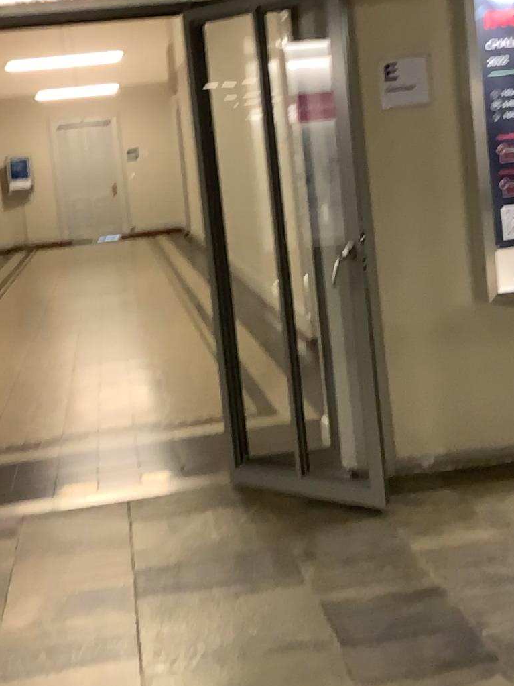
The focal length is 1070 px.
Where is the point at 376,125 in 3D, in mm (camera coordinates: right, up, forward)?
(522, 950, 4618)

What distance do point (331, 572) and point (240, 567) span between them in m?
0.34

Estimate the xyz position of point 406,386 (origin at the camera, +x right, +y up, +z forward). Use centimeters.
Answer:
(66, -19, 474)

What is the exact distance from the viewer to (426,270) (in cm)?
465

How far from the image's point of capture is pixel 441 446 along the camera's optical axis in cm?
483

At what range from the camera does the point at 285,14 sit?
13.8ft

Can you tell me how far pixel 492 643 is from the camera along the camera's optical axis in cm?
321

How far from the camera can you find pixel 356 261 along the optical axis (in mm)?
4438

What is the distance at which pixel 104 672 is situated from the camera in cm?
325

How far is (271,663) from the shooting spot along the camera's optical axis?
3.20 m

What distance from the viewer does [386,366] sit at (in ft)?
15.5

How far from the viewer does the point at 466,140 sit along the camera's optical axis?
4486 mm

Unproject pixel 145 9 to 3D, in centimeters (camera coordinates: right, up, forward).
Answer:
(-47, 141, 443)
